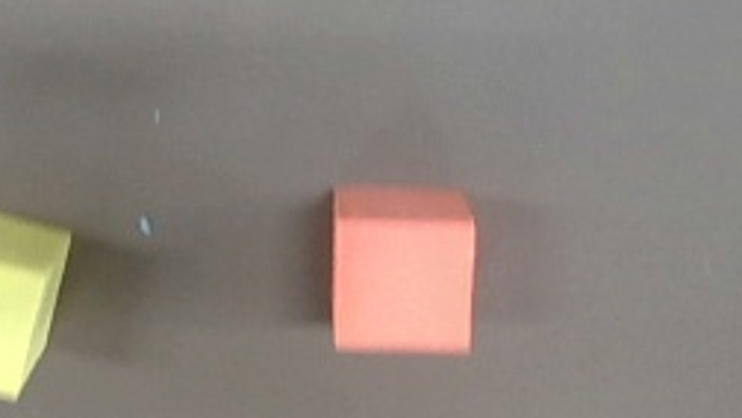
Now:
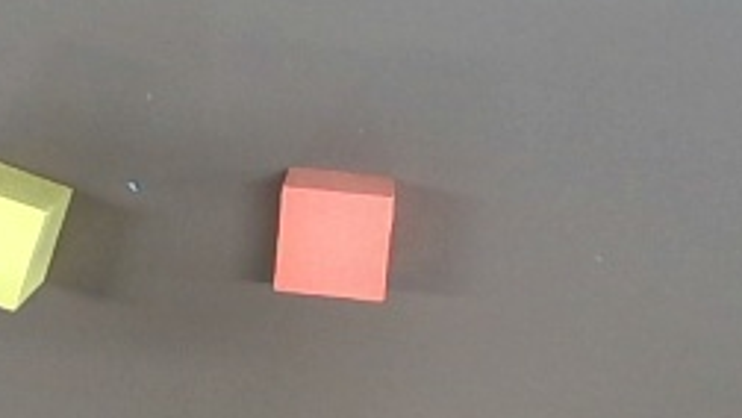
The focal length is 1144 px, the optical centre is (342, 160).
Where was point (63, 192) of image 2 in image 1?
[60, 240]
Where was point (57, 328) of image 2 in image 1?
[67, 398]
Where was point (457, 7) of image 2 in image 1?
out of view
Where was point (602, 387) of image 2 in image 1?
[716, 411]
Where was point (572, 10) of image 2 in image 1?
out of view
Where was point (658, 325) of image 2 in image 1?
out of view
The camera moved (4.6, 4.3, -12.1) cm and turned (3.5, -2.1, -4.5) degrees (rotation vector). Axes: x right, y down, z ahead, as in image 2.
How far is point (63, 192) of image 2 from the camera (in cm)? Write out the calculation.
Same point in image 1: (60, 240)
Lens distortion: small
Without the rotation = (60, 240) rotated by (-3.5, 2.1, 4.5) degrees = (95, 289)
Shift in y = 289 - 192 = 97 px
Pixels from centre = 289 - 160 = 129 px
Depth = (focal length * move down - pixels from centre * move ahead) / shift = (1144 * 4.3 - 129 * (-12.1)) / 97 = (4919.2 - (-1560.9)) / 97 = 6480.1 / 97 = 66.8 cm
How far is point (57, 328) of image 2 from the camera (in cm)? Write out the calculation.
Same point in image 1: (67, 398)
Lens distortion: small
Without the rotation = (67, 398) rotated by (-3.5, 2.1, 4.5) degrees = (87, 449)
Shift in y = 449 - 328 = 121 px
Pixels from centre = 449 - 160 = 289 px
Depth = (focal length * move down - pixels from centre * move ahead) / shift = (1144 * 4.3 - 289 * (-12.1)) / 121 = (4919.2 - (-3496.9)) / 121 = 8416.1 / 121 = 69.6 cm
